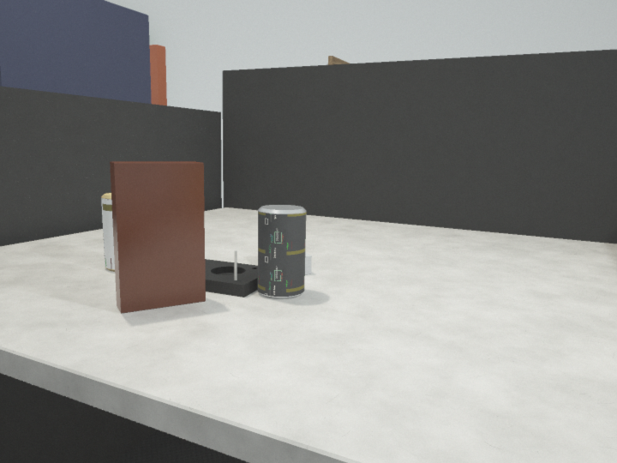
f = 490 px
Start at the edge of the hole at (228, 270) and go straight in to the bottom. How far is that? Around 1 centimetre.
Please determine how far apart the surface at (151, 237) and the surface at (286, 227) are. Around 17 centimetres.
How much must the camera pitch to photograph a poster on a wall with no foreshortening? Around 10°.
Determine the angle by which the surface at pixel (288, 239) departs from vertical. Around 0°.
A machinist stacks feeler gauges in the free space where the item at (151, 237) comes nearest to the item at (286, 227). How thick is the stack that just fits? Around 7 centimetres.
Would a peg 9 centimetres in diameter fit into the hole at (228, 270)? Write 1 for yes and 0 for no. 0
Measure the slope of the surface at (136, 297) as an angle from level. Around 90°.
